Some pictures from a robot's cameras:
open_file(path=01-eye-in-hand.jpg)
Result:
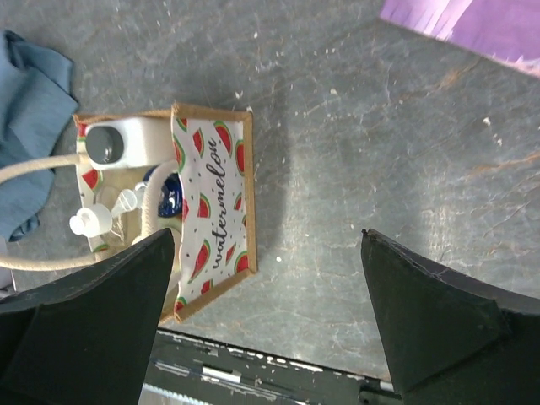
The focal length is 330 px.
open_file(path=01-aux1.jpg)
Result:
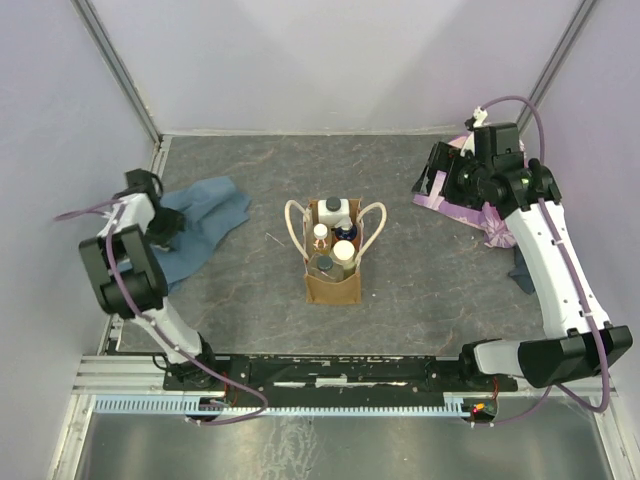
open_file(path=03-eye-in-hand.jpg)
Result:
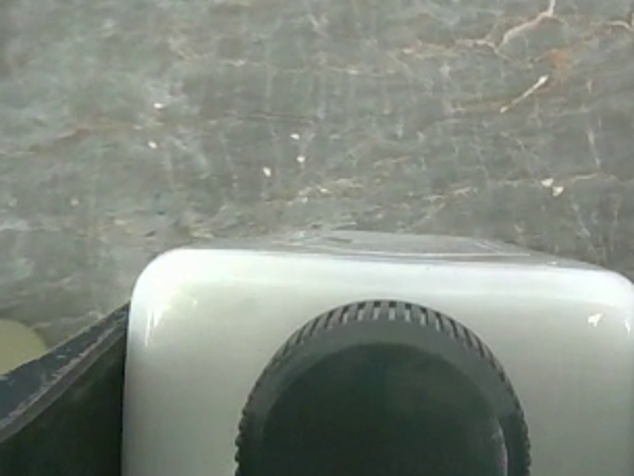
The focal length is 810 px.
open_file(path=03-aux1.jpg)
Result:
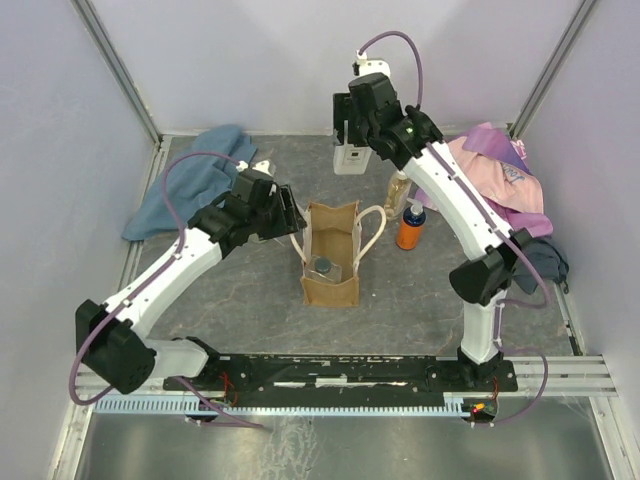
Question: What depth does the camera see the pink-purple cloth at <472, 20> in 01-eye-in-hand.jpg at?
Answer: ~12.0 inches.

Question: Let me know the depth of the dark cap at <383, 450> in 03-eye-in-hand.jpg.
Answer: ~3.6 inches.

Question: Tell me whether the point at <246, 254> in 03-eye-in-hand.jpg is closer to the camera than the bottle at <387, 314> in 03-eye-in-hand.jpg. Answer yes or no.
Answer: No.

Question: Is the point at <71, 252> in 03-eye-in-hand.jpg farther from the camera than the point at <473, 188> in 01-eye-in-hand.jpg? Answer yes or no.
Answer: Yes.

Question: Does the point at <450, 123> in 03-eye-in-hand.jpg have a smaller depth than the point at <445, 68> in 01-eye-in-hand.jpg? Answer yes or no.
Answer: No.

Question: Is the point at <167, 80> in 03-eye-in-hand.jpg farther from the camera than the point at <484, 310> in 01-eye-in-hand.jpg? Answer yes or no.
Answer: Yes.

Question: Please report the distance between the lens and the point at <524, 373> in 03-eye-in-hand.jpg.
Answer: ~4.1 inches.

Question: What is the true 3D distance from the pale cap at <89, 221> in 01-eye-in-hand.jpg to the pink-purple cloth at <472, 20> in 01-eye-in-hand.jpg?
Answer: ~16.2 inches.

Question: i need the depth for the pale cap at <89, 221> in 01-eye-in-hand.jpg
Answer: ~12.5 inches.

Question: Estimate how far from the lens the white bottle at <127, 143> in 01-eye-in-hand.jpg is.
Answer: ~11.9 inches.

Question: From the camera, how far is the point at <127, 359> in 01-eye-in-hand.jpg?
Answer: ~4.0 inches.

